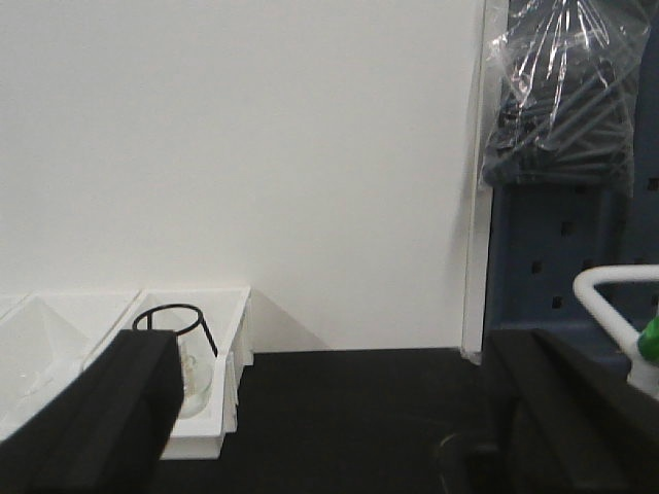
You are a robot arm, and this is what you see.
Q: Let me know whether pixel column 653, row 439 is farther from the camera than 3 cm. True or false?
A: true
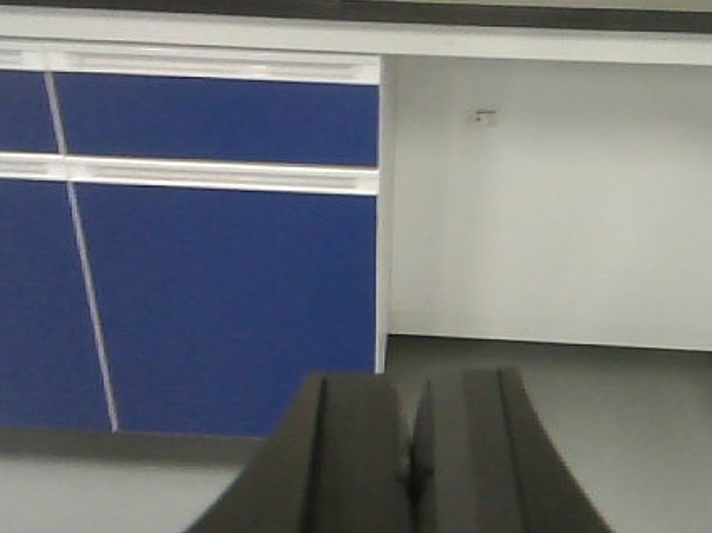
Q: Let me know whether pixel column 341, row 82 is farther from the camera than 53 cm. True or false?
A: true
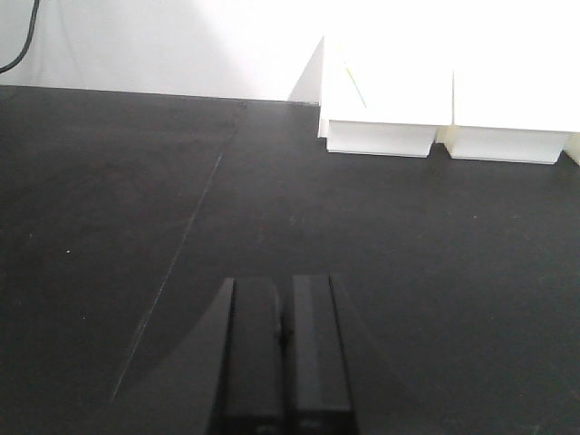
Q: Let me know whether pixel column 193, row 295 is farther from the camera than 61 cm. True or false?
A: false
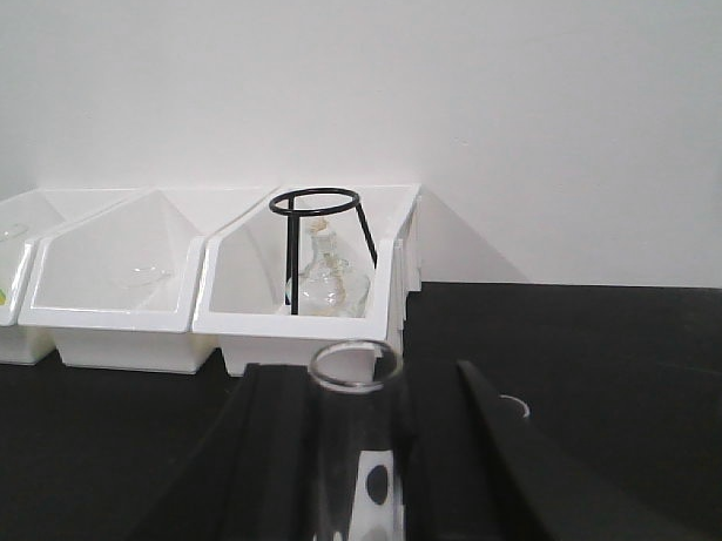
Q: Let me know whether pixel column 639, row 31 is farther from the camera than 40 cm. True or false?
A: true
